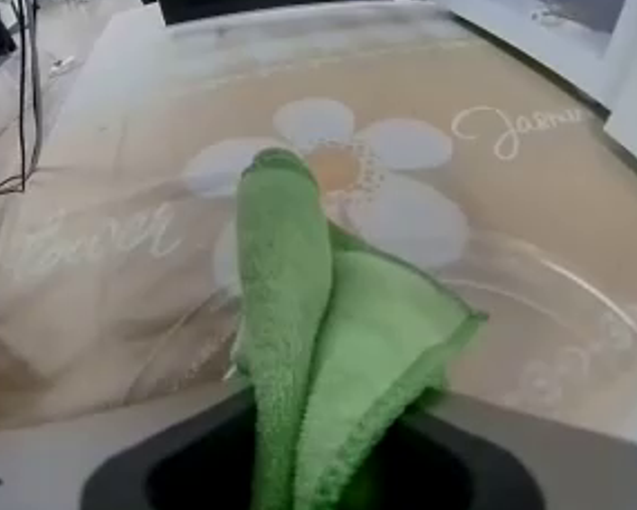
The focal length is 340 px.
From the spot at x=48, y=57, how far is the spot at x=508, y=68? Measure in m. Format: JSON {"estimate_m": 3.868}
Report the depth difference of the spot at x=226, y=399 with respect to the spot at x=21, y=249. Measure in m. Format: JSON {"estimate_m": -0.098}
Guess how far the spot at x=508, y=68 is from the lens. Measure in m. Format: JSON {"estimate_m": 0.292}
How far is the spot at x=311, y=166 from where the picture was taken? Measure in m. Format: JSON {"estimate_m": 0.211}
